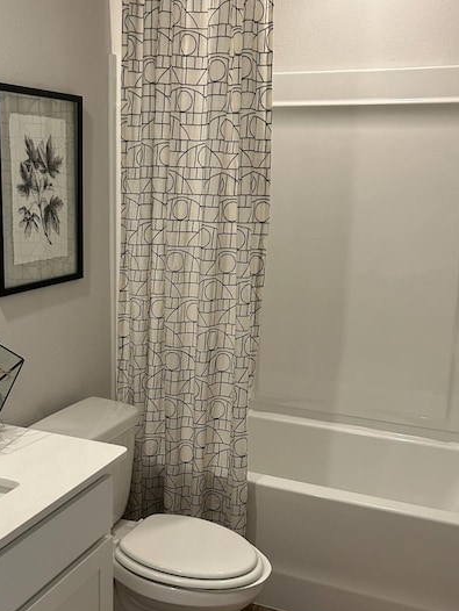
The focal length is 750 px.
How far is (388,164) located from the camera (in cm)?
298

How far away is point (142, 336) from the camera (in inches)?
104

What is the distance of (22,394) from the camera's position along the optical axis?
229 centimetres

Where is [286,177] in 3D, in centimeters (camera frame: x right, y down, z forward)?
(23, -53, 311)

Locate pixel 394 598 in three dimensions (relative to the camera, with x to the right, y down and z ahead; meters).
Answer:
(0.55, 0.98, 2.50)

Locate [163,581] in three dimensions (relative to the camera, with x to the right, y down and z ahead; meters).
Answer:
(-0.19, 0.78, 2.08)

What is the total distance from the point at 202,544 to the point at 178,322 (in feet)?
2.48

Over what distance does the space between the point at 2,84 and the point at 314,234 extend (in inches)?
57.6

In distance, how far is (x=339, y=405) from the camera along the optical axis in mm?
3184

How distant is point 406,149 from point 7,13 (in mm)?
1568

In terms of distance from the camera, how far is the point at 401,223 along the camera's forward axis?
2.99 m

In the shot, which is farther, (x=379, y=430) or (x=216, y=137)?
(x=379, y=430)

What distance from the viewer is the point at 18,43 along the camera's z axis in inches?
84.6

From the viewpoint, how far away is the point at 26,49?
2.19 m

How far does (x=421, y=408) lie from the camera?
305 cm

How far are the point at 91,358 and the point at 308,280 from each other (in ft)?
3.27

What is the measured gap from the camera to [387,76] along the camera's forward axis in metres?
2.91

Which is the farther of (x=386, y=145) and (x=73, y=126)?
(x=386, y=145)

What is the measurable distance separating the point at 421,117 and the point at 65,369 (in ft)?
5.34

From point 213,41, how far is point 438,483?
6.08ft
